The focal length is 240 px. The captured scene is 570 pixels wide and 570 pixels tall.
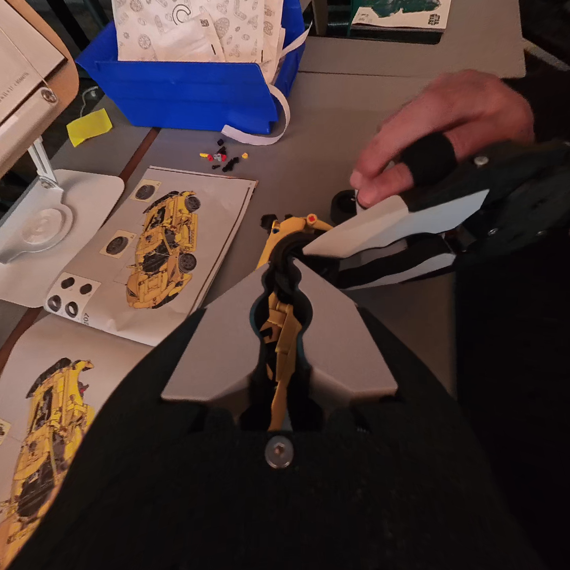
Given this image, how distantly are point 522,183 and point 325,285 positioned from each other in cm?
12.1

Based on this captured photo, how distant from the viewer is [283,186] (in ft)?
1.140

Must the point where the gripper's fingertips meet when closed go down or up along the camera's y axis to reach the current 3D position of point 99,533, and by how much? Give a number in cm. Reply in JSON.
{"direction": "down", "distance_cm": 5.5}

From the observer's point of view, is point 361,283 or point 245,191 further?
point 245,191

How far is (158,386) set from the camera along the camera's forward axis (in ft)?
0.218

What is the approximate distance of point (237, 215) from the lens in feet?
1.103

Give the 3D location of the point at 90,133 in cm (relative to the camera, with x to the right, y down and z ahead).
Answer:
(-35.8, -28.0, 44.1)

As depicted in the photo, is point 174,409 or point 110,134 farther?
point 110,134

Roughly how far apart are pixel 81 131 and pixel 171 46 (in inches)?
9.39

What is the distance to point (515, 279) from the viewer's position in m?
0.239

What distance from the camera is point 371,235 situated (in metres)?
0.137

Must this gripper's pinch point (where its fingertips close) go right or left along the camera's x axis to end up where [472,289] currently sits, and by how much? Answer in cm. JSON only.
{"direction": "right", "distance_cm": 19.5}

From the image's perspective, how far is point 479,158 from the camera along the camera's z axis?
0.118 metres

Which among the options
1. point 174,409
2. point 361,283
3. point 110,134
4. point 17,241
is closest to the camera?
point 174,409

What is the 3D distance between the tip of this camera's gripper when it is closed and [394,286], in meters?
0.175

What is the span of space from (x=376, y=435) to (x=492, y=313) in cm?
25.3

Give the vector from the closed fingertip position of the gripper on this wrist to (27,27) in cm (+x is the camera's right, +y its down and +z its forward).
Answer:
(-26.3, -24.8, 9.1)

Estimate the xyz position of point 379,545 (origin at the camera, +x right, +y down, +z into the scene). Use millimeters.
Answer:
(15, 42, 39)

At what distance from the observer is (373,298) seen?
27.1cm

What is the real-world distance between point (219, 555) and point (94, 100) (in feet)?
7.888

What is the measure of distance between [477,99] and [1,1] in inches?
16.85

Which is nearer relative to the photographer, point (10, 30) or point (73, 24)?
point (10, 30)

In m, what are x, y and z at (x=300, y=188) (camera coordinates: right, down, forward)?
(0.023, -0.138, 0.342)

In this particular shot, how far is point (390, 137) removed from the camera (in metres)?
0.143

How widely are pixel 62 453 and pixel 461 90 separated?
1.439ft

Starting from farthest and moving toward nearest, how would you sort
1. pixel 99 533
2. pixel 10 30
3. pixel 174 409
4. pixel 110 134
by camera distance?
pixel 110 134
pixel 10 30
pixel 174 409
pixel 99 533

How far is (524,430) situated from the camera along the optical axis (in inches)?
7.59
